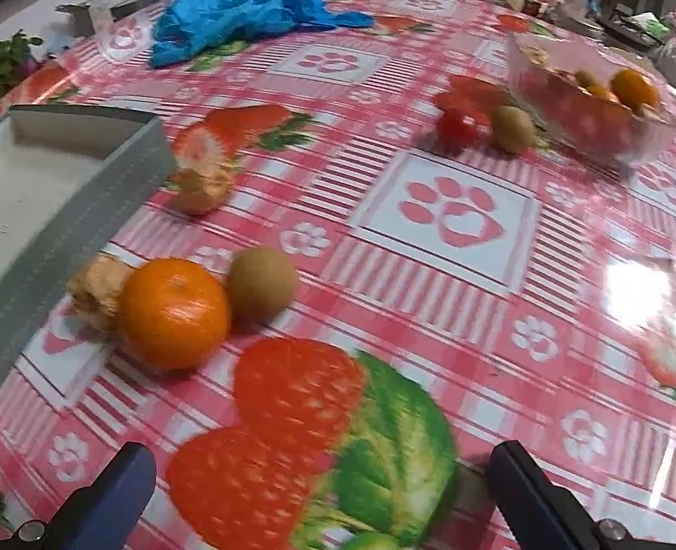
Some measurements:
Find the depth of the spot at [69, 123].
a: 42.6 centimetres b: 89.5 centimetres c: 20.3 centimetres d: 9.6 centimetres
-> c
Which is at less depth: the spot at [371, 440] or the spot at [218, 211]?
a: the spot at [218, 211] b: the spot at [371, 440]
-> b
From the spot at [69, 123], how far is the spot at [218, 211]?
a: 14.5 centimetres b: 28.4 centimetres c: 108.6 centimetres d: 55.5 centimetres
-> a
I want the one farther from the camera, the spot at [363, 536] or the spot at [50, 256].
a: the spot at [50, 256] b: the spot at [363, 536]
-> a
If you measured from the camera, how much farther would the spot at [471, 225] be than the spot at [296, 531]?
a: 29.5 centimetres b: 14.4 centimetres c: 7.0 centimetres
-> c
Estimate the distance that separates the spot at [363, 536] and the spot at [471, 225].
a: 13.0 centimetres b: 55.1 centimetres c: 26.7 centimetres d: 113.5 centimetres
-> a
